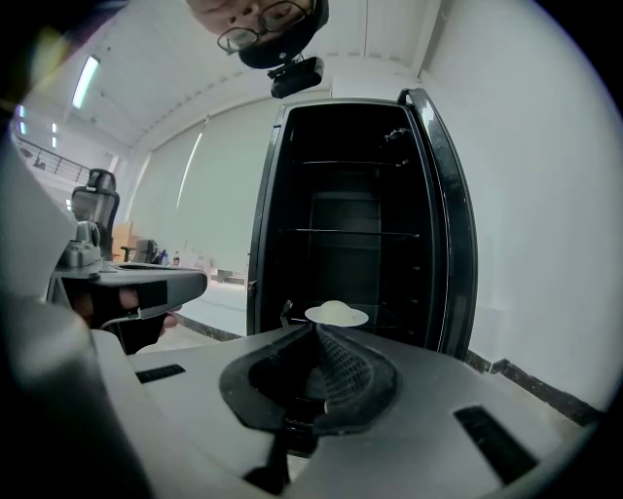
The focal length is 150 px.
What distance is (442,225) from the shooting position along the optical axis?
0.219m

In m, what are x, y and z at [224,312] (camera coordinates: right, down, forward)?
(-0.688, 0.475, 0.960)

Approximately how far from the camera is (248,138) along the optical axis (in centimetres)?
129.4

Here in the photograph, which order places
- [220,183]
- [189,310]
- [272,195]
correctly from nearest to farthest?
[272,195] → [189,310] → [220,183]

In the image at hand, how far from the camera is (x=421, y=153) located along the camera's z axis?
0.841 feet

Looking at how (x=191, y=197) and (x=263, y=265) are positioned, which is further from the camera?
(x=191, y=197)

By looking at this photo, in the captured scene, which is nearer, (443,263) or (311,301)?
(443,263)

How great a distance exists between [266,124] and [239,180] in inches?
29.15

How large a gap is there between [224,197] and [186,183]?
80.1 centimetres

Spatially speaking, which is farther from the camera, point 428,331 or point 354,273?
point 354,273

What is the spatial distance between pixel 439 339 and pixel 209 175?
6.788 feet

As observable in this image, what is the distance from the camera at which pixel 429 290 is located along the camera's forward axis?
228 millimetres

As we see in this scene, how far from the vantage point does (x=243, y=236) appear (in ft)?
3.958

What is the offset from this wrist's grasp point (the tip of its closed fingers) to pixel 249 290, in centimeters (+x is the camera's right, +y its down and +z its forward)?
(-12.0, 2.7, 16.0)

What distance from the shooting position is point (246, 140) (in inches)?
51.01

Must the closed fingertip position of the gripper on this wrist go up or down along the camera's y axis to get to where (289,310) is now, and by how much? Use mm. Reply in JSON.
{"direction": "down", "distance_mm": 111}

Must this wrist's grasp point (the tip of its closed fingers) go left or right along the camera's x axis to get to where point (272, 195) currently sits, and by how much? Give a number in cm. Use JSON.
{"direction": "left", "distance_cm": 8.3}

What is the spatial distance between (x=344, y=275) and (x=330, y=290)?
8.2 cm

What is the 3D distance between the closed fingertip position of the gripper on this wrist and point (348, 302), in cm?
48.7

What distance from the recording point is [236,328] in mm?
933

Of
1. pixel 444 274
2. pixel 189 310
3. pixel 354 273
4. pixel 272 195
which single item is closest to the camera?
pixel 444 274

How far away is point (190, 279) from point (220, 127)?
2.382 m

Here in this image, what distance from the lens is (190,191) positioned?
1.376 meters

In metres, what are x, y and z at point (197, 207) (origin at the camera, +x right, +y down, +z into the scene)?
(-1.308, -0.476, 1.333)

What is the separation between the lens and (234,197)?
49.42 inches

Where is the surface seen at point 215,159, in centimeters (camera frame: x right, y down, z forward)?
(-115.3, -105.2, 134.6)
